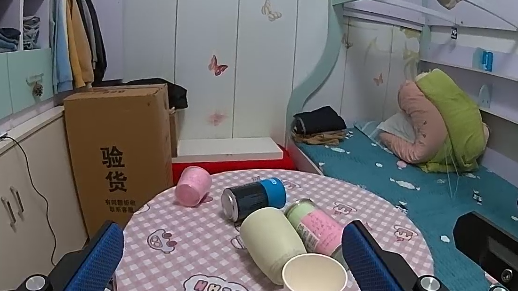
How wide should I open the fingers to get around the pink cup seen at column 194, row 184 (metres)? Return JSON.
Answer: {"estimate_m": 0.063}
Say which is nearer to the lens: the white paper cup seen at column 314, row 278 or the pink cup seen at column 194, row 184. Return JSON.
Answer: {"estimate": "white paper cup"}
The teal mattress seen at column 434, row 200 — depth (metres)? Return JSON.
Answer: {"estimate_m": 1.095}
